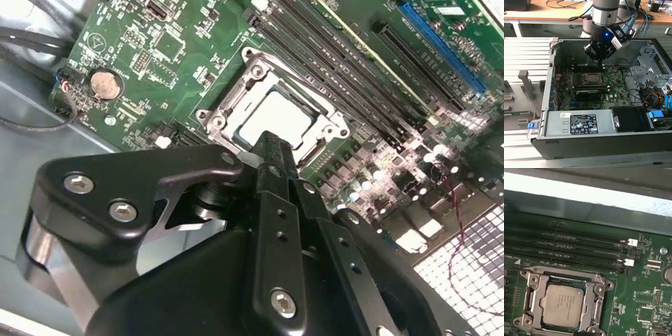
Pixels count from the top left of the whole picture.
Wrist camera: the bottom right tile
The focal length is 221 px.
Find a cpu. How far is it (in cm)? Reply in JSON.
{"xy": [563, 306], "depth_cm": 23.8}
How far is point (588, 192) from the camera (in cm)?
9.0
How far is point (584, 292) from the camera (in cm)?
24.0
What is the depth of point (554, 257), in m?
0.242
